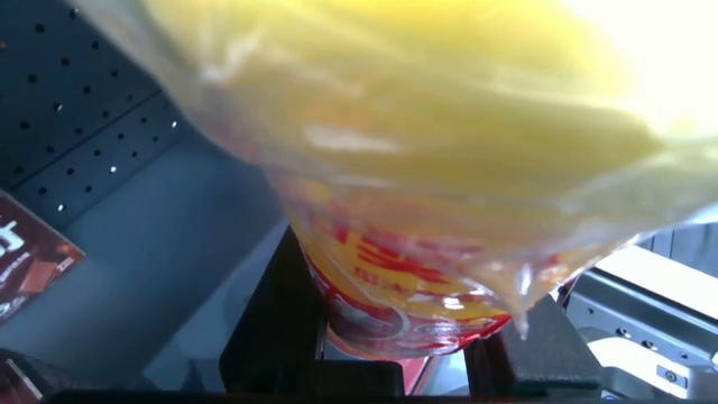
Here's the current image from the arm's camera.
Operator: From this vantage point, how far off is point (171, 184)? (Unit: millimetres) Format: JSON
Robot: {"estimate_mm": 329}
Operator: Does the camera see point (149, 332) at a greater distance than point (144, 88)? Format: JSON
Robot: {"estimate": false}
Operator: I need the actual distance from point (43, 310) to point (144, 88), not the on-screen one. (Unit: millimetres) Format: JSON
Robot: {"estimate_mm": 186}
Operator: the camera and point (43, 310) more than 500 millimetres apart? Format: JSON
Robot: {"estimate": false}
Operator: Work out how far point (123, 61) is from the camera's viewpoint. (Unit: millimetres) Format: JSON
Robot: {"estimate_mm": 285}
